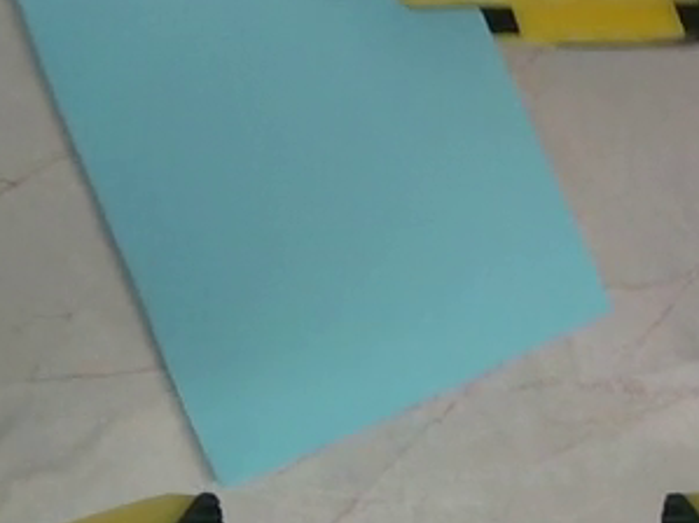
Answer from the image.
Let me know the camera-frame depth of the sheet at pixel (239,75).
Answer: 21.3 cm
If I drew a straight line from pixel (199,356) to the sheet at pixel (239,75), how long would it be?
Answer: 6.4 cm
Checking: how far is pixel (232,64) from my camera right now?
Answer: 21.3 cm
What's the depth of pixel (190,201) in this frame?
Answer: 20.7 cm
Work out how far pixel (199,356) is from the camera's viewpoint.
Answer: 20.2 cm
